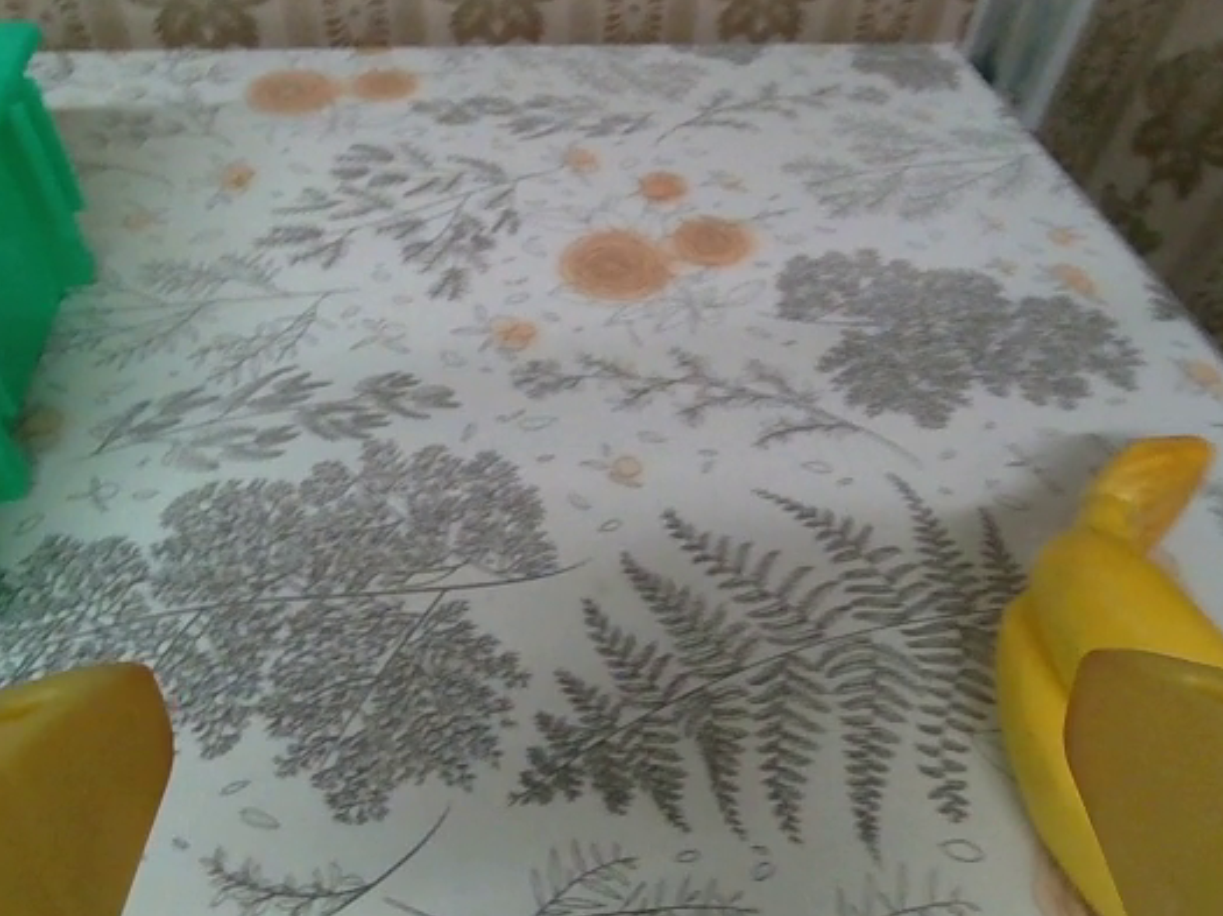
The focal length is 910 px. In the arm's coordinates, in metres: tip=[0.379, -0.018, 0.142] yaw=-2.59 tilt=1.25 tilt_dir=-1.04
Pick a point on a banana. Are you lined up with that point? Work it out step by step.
Banana: at (1096, 597)
Where the gripper would land if lowered vertically: below the image
Error right in the image ≈ 0.107 m
Error up in the image ≈ 0.060 m
Image right, in the arm's axes = (cos(yaw), sin(yaw)) = (cos(-2.59), sin(-2.59)) = (-0.852, -0.524)
Image up, in the arm's axes = (-sin(yaw), cos(yaw)) = (0.524, -0.852)
Move = error right · image right + error up · image up = 0.107 · (-0.852, -0.524) + 0.060 · (0.524, -0.852) = (-0.060, -0.107) m
New position = tip + move = (0.379, -0.018) + (-0.060, -0.107) = (0.319, -0.125) m
Distance to move = √((-0.060)² + (-0.107)²) = 0.123 m
Lined up (within 0.02 m)? 0.123 ≥ 0.02, so no
